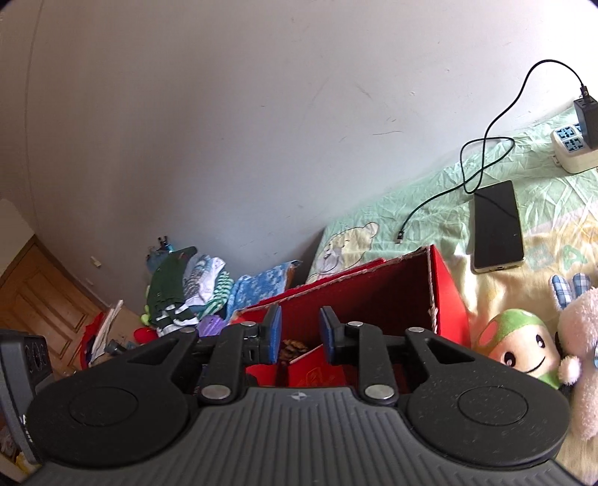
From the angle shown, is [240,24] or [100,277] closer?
[240,24]

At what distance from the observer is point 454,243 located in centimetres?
36.7

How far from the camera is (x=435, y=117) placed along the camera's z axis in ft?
1.50

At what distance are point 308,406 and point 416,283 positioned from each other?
9.31 inches

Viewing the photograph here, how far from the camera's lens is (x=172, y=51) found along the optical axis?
0.49 meters

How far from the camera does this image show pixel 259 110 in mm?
558

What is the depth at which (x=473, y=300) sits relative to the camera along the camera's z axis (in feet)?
0.93

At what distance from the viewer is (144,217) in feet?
3.10

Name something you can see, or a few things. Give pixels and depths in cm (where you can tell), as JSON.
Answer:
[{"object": "phone", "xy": [497, 228], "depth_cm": 31.6}, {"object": "loose cable", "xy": [482, 157]}, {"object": "bed", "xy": [441, 209], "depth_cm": 44.6}]

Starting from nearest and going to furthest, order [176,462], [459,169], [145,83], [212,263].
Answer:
1. [176,462]
2. [459,169]
3. [145,83]
4. [212,263]

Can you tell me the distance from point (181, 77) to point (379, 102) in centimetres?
45.7

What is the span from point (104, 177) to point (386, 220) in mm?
1004

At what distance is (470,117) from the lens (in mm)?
427

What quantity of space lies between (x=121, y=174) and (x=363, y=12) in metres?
0.90

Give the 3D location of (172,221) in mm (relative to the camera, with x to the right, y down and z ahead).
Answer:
(-449, -75, 912)

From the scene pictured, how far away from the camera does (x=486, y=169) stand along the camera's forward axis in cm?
41.8

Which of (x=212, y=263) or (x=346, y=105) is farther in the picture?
(x=212, y=263)

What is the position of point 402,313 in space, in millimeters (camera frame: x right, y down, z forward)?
(117, 80, 295)
